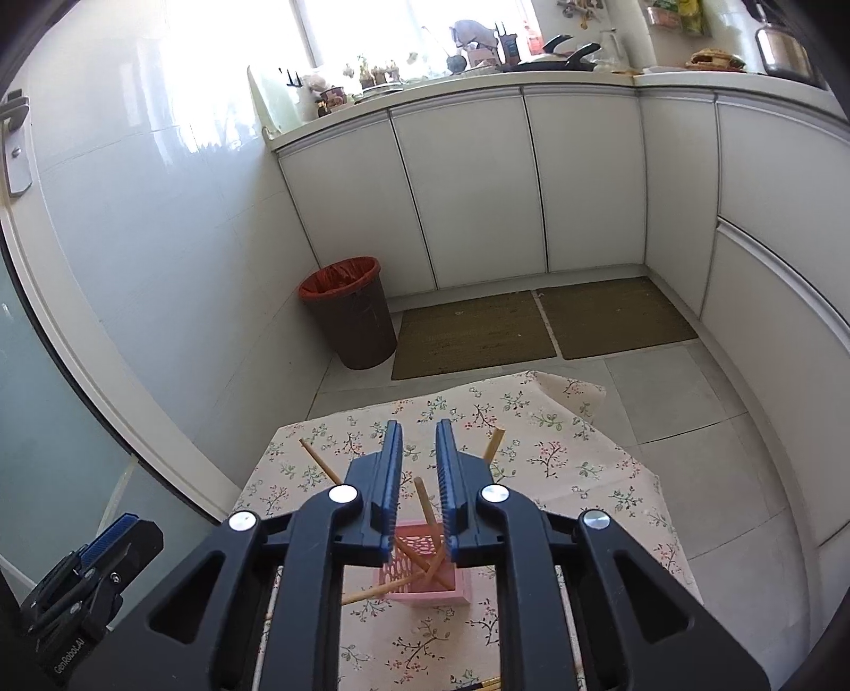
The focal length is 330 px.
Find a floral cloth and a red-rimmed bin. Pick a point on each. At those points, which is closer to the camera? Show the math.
Floral cloth: pixel (553, 456), depth ≈ 38.8 cm
Red-rimmed bin: pixel (343, 296), depth ≈ 87.7 cm
Depths: 38.8 < 87.7
Answer: floral cloth
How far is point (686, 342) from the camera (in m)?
0.761
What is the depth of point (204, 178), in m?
0.580
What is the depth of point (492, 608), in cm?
25.8
